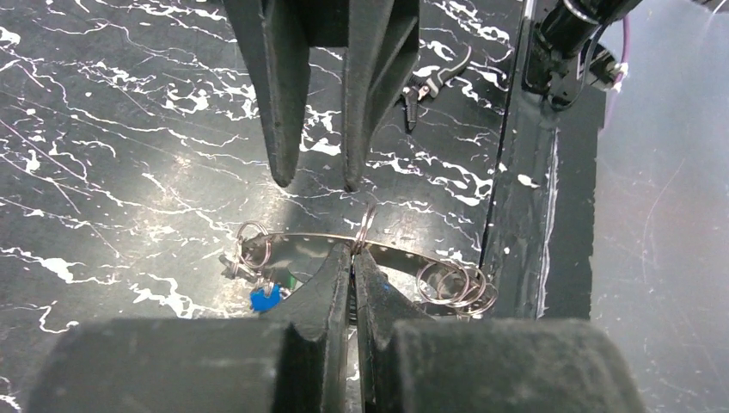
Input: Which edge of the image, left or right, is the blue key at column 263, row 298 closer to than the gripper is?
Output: Left
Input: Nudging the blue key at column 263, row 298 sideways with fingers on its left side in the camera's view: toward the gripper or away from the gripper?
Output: Toward the gripper
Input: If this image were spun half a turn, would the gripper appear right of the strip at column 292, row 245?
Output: No
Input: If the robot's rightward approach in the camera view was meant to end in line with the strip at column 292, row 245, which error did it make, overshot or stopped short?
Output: Overshot
